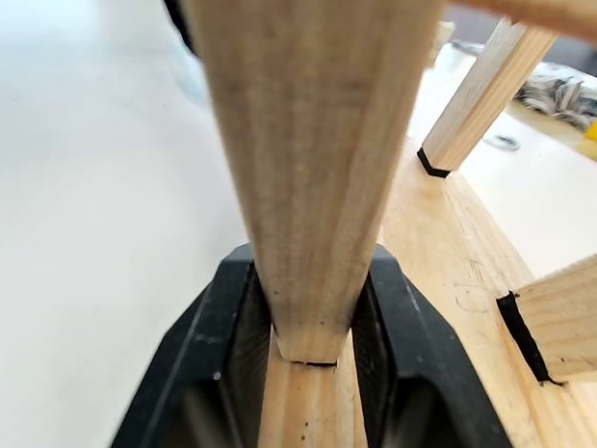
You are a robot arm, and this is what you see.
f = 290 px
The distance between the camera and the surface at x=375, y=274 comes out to 2.6 inches.
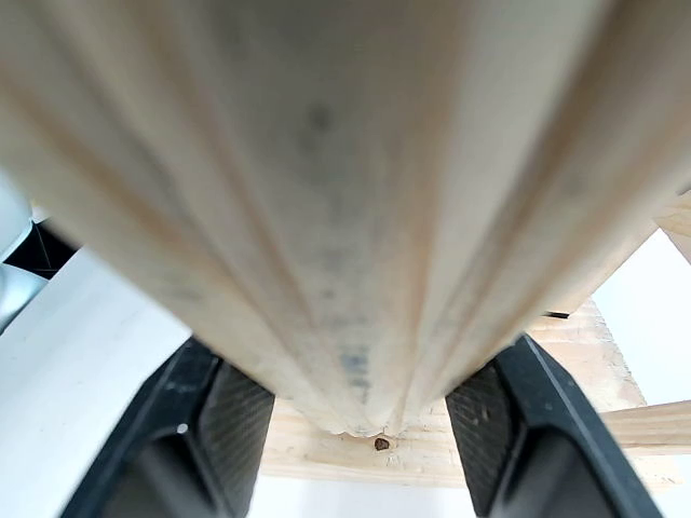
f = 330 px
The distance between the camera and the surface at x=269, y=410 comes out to 3.2 inches.
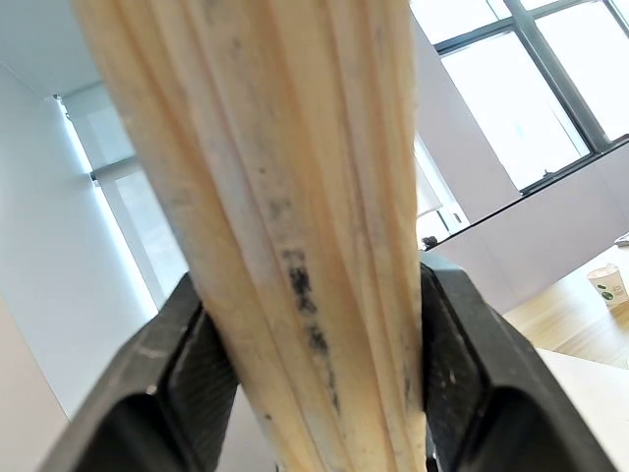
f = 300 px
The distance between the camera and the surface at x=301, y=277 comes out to 2.3 inches.
